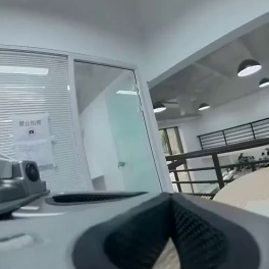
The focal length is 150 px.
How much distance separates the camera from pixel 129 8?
254.0 centimetres

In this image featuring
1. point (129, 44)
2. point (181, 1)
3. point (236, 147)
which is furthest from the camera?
point (129, 44)

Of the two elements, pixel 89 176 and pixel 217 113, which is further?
pixel 217 113

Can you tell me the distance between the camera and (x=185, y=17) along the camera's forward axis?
1.815m

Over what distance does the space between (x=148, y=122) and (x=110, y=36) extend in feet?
5.031

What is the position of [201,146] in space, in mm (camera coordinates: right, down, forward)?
(4201, 820, 9166)

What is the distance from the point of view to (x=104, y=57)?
211.8cm

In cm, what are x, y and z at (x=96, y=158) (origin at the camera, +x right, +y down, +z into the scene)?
(-46.3, 28.9, 189.9)

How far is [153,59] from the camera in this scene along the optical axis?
2422 mm

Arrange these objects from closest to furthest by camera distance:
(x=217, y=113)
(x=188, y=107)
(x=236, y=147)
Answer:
(x=236, y=147), (x=188, y=107), (x=217, y=113)

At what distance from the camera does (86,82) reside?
196.4 cm

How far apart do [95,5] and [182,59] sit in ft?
5.915

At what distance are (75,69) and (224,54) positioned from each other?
5420mm

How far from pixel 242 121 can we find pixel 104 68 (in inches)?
321.40

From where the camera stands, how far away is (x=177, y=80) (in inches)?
239.44

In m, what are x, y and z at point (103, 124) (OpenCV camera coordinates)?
(-0.406, -0.122, 2.036)

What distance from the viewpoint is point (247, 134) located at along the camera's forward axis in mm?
6966

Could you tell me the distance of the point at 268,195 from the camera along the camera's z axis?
2.271ft

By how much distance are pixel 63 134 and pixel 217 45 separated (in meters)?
2.162

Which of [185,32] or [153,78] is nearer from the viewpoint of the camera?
[185,32]

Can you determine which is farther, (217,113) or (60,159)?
(217,113)

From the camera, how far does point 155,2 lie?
2.257 meters

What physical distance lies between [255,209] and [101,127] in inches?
71.29
